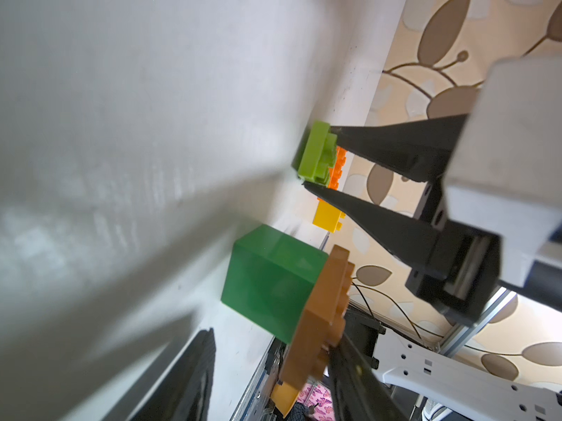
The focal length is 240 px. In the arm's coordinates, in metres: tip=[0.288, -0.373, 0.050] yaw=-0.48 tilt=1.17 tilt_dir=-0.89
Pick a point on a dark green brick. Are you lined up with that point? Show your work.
Dark green brick: at (272, 281)
Spot straight below the gripper: (209, 308)
Gap right in the image ≈ 0.018 m
Gap up in the image ≈ 0.011 m
Image right, in the arm's axes = (cos(yaw), sin(yaw)) = (cos(-0.48), sin(-0.48)) = (0.887, -0.462)
Image up, in the arm's axes = (-sin(yaw), cos(yaw)) = (0.462, 0.887)
Move = gap right × image right + gap up × image up = 0.018 × (0.887, -0.462) + 0.011 × (0.462, 0.887) = (0.021, 0.001) m
New position = tip + move = (0.288, -0.373) + (0.021, 0.001) = (0.309, -0.372) m
Distance to move = √(0.021² + 0.001²) = 0.021 m
Lined up (within 0.02 m)? 0.021 ≥ 0.02, so no
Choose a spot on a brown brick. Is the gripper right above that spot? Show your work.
Brown brick: at (319, 320)
Spot straight below the gripper: (209, 308)
Gap right in the image ≈ 0.006 m
Gap up in the image ≈ 0.028 m (measured in the arm's xy plane; from this camera angle, the point appears below the landing spot)
Image right, in the arm's axes = (cos(yaw), sin(yaw)) = (cos(-0.48), sin(-0.48)) = (0.887, -0.462)
Image up, in the arm's axes = (-sin(yaw), cos(yaw)) = (0.462, 0.887)
Move = gap right × image right + gap up × image up = 0.006 × (0.887, -0.462) + 0.028 × (0.462, 0.887) = (0.018, 0.022) m
New position = tip + move = (0.288, -0.373) + (0.018, 0.022) = (0.306, -0.351) m
Distance to move = √(0.018² + 0.022²) = 0.028 m
Lined up (within 0.02 m)? 0.028 ≥ 0.02, so no
